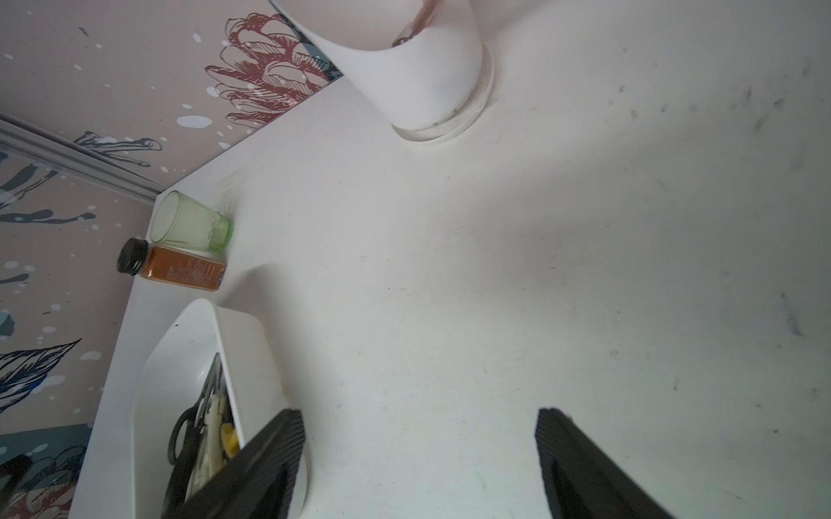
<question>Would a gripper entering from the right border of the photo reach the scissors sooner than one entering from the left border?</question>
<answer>no</answer>
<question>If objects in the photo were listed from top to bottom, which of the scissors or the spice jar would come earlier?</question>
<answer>the spice jar</answer>
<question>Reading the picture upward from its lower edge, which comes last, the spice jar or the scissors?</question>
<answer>the spice jar</answer>
